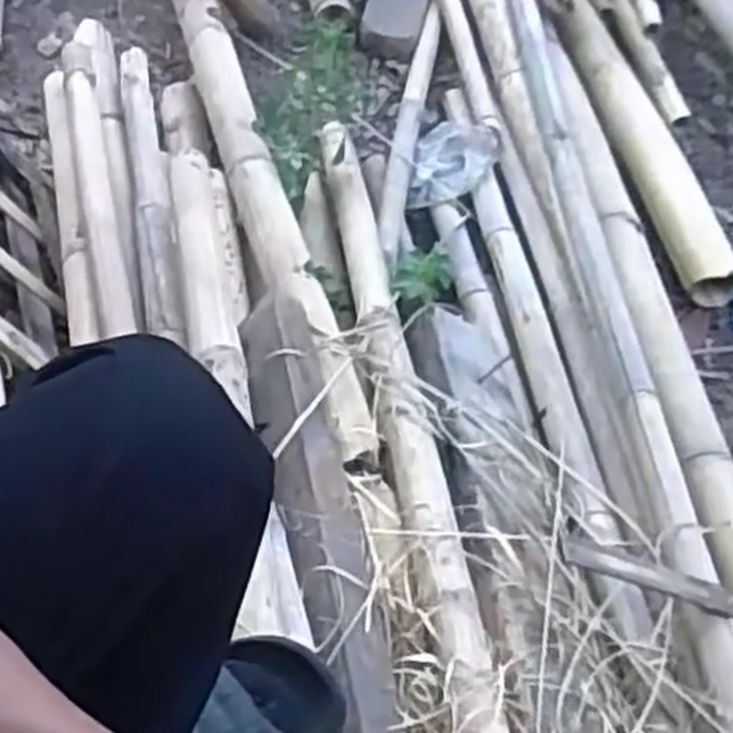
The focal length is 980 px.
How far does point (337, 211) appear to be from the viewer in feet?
4.54

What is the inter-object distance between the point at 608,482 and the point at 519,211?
436 mm

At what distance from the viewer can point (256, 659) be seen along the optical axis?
72.1cm

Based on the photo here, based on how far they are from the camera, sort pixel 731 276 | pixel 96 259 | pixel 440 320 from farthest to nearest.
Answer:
pixel 731 276, pixel 440 320, pixel 96 259

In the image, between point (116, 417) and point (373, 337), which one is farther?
point (373, 337)

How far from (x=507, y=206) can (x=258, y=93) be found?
1.626ft

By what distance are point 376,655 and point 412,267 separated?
0.54 metres

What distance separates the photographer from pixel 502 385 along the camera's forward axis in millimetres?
1197

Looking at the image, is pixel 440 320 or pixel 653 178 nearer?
pixel 440 320

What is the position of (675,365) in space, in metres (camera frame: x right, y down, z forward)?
(0.378, 0.001, 1.291)

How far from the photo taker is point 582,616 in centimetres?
95.9

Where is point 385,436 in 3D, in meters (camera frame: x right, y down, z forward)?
(0.018, 0.075, 1.054)

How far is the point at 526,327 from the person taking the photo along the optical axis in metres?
1.26

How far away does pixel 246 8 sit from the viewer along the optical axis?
1.67m

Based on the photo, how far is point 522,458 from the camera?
3.634ft

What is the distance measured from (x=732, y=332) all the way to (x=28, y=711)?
4.340ft

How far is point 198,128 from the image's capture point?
5.082 ft

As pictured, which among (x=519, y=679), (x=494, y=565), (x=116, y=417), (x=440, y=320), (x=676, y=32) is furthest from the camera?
(x=676, y=32)

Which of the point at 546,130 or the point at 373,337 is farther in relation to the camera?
the point at 546,130

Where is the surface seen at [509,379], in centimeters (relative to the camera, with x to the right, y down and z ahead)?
(16.6, 1.7, 121.2)

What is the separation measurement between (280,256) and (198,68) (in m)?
0.50

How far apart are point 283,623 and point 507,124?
1.01 meters

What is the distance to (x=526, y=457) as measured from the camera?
1.11m
